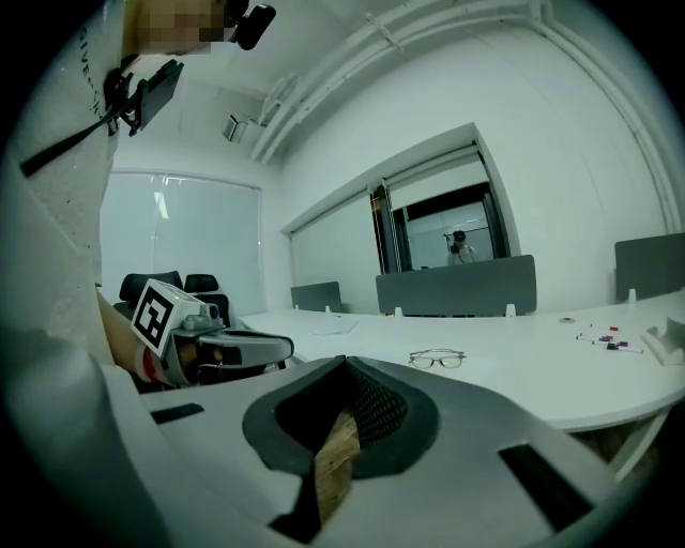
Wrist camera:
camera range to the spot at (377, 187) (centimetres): 127.7
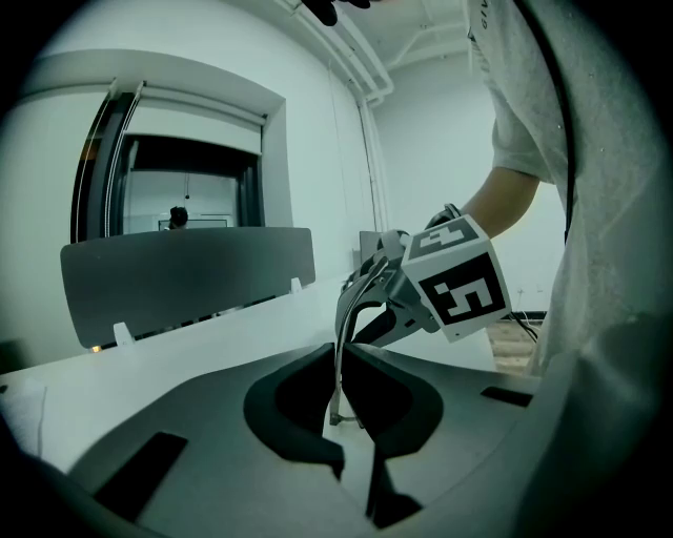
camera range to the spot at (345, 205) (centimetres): 111.8
